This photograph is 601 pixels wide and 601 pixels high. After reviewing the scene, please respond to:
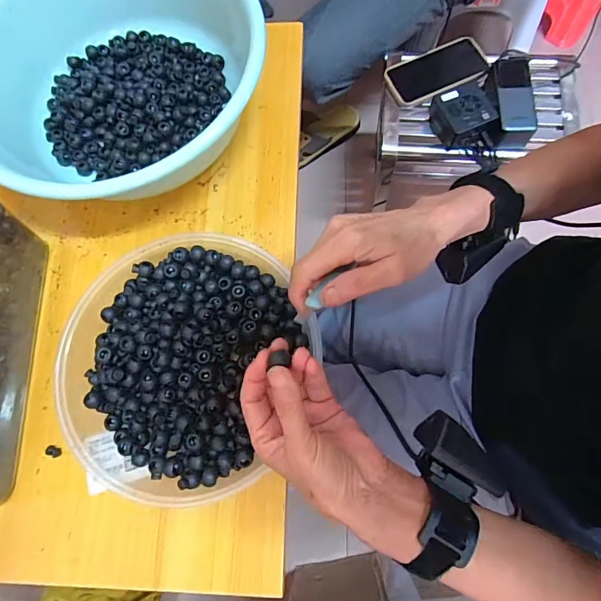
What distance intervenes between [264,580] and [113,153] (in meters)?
0.435

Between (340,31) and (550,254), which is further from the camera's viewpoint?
(340,31)

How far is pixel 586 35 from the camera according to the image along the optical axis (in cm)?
97.9

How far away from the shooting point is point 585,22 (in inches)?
37.64

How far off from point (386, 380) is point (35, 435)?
15.02 inches

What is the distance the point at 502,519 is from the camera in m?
0.299

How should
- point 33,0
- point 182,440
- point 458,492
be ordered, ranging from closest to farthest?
point 458,492
point 182,440
point 33,0

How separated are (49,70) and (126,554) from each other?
0.509 m

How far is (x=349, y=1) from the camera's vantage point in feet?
2.250

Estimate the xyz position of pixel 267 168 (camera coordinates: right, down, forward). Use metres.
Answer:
(-0.035, -0.145, 0.445)

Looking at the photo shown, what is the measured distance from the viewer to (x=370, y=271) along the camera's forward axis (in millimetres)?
284

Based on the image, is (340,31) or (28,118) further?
(340,31)

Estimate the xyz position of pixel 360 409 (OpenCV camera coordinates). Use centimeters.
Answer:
(7.1, 12.6, 49.0)

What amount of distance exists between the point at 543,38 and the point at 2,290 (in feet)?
4.149

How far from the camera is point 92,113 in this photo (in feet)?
1.485

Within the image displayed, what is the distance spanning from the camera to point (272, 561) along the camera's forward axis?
35.9 cm

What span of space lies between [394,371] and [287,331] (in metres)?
0.230

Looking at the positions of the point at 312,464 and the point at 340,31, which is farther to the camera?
the point at 340,31

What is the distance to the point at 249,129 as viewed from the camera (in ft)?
1.517

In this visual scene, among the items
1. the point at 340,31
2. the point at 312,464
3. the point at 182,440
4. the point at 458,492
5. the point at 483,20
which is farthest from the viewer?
the point at 483,20

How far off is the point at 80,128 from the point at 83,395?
11.28 inches

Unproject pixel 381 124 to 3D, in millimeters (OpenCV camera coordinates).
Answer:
(206, -447, 1021)

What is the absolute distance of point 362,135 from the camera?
989 mm
